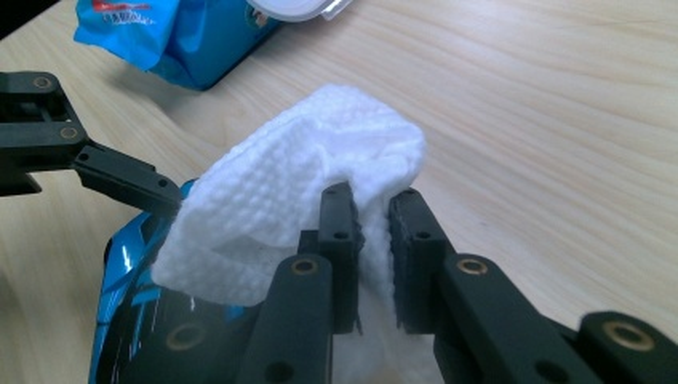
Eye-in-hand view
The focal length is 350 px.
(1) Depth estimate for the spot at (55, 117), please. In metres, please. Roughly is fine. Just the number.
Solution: 0.14
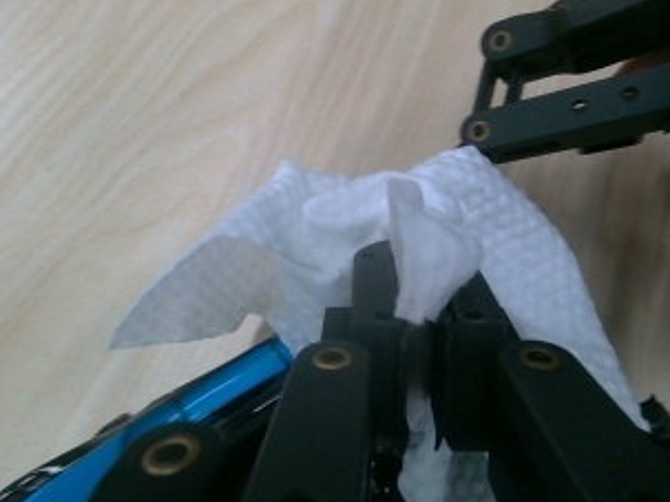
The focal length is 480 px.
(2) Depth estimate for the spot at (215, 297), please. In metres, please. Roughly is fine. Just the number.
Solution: 0.10
